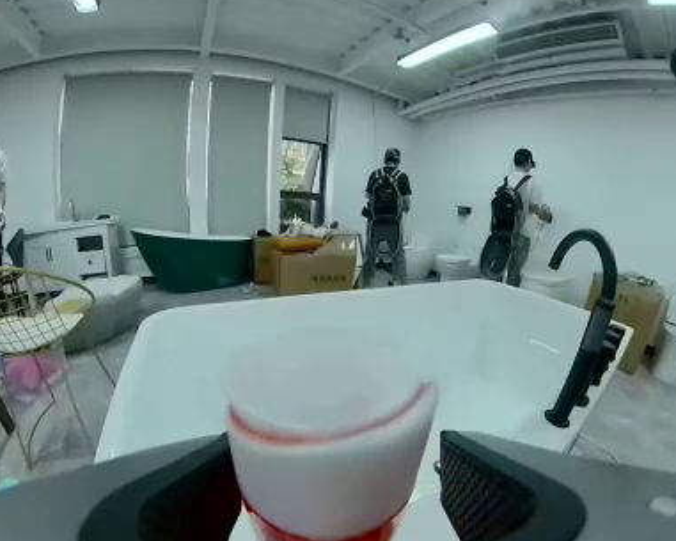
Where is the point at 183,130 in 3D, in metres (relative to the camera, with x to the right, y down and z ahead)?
(-1.706, -1.628, 2.680)

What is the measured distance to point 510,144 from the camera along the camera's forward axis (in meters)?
2.864

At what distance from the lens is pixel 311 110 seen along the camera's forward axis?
3.395m

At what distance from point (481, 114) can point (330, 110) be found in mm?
1989

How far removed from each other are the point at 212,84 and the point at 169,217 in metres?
1.628

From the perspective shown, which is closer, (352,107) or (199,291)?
(199,291)

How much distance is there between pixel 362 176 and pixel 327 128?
32.67 inches

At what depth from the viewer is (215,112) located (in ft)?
9.235

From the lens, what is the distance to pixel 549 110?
241.2 cm

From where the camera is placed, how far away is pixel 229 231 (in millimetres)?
3197

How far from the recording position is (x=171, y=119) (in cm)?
258.4

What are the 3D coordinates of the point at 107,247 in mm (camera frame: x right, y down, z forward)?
(-2146, -290, 2078)

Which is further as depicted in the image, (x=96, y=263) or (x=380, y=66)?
(x=380, y=66)

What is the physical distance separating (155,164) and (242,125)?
1092 millimetres

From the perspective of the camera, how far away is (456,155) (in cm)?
351.7

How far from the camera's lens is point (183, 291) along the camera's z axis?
2415 millimetres

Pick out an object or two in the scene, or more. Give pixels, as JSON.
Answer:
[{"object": "bottle", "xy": [325, 465]}]
